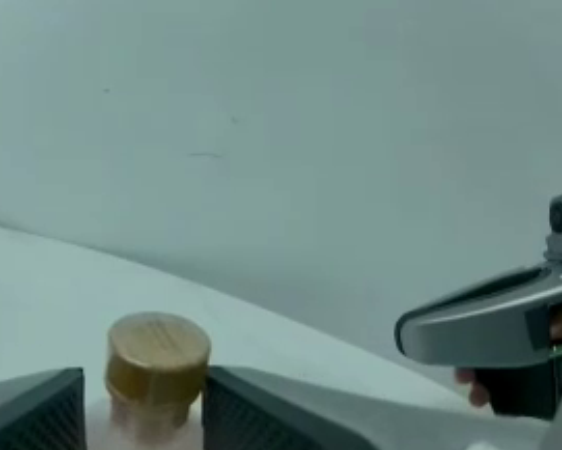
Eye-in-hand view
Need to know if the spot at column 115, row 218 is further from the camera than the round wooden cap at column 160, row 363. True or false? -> True.
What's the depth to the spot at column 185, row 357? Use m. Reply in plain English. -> Approximately 0.081 m.
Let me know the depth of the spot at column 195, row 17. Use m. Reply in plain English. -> Around 0.352 m.
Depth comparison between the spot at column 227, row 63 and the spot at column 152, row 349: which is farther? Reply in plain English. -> The spot at column 227, row 63 is more distant.
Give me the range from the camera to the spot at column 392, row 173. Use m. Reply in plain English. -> I'd estimate 0.384 m.
